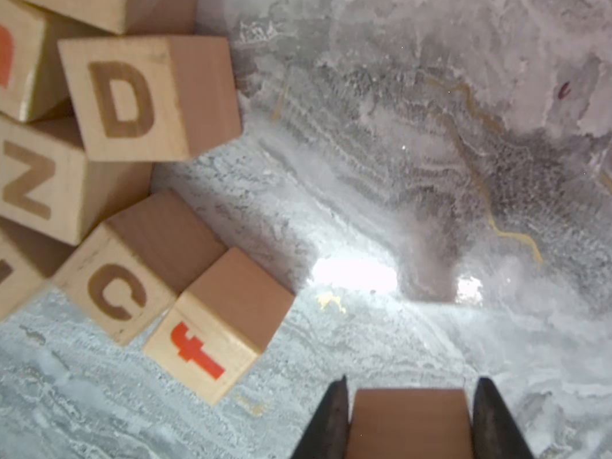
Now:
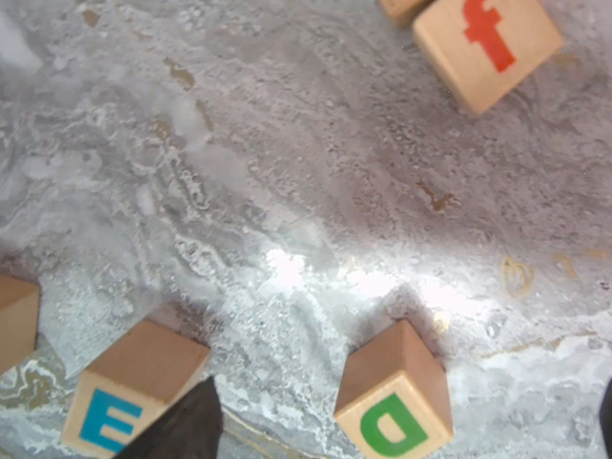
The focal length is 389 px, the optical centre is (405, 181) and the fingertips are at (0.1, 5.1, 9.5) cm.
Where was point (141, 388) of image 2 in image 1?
out of view
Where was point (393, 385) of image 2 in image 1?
out of view
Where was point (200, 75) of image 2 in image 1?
[48, 334]
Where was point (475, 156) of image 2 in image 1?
[274, 374]
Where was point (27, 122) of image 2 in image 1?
out of view
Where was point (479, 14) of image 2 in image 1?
[185, 341]
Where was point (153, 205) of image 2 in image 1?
[46, 421]
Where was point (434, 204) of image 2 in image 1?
[252, 409]
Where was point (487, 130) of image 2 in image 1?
[278, 355]
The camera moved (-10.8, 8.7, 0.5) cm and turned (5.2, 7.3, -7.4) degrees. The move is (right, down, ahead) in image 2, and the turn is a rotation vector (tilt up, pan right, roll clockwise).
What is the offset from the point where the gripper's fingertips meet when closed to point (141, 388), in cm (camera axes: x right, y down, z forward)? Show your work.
Same point in image 1: out of view, so can't triangulate
Depth by eye ≈ 12.9 cm
Right of the camera ≈ -8.8 cm
Down from the camera ≈ 6.4 cm
From the fingertips = (right, down, depth) - fingertips = (-8.8, 6.4, 12.9) - (0.1, 5.1, 9.5) = (-8.9, 1.3, 3.4) cm
Between the fingers? no
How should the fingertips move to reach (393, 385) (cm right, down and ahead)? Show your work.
Same point in image 1: out of view, so can't triangulate
Depth by eye ≈ 12.6 cm
Right of the camera ≈ -0.4 cm
Down from the camera ≈ 6.2 cm
From the fingertips = (right, down, depth) - fingertips = (-0.4, 6.2, 12.6) - (0.1, 5.1, 9.5) = (-0.5, 1.1, 3.1) cm
Between the fingers? no
